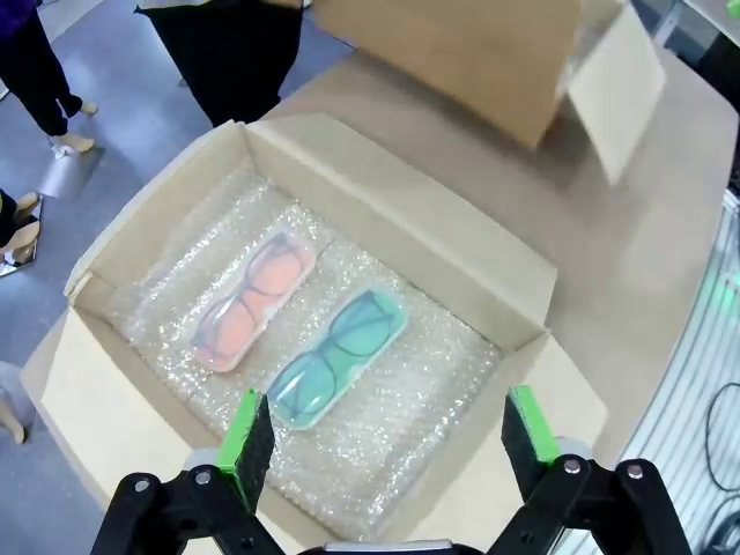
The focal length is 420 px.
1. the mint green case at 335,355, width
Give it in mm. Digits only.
50
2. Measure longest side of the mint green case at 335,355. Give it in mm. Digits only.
157
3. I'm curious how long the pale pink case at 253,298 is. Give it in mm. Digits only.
168
